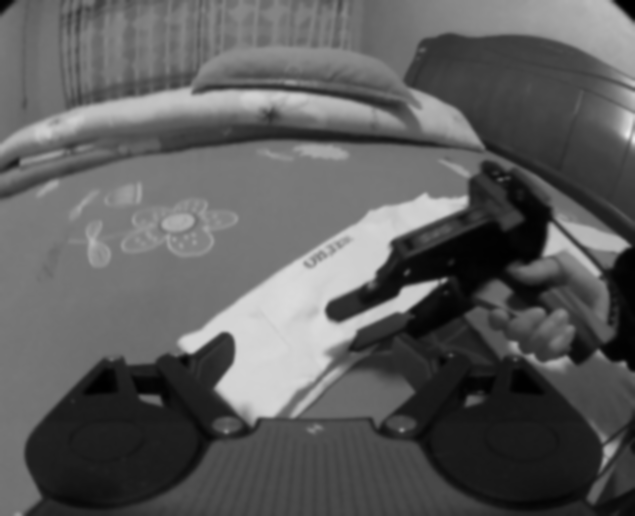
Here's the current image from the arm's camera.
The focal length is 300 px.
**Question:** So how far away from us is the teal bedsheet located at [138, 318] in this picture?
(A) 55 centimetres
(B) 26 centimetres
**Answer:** B

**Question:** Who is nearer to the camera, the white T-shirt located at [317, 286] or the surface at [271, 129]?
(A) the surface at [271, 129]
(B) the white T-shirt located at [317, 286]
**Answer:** B

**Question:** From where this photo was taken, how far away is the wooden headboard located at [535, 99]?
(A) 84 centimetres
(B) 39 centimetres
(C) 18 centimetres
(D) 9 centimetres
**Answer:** A

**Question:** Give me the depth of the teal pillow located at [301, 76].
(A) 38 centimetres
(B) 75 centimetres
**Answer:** B

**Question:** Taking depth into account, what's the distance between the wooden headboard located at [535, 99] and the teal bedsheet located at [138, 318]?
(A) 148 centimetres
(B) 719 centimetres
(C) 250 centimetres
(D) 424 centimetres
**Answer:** A

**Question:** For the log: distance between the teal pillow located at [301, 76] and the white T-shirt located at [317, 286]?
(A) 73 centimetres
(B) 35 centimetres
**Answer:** A

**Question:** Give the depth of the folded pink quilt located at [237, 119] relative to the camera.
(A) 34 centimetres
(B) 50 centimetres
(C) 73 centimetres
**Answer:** C

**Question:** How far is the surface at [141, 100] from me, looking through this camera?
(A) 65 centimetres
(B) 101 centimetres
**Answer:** A

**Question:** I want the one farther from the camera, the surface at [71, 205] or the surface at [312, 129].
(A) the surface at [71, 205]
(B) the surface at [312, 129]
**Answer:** B

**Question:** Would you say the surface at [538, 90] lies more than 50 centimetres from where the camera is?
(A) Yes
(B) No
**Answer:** A

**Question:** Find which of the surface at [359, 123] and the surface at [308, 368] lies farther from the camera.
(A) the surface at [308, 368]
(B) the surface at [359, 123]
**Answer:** B

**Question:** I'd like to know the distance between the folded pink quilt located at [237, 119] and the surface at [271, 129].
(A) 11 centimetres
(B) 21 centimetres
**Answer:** A

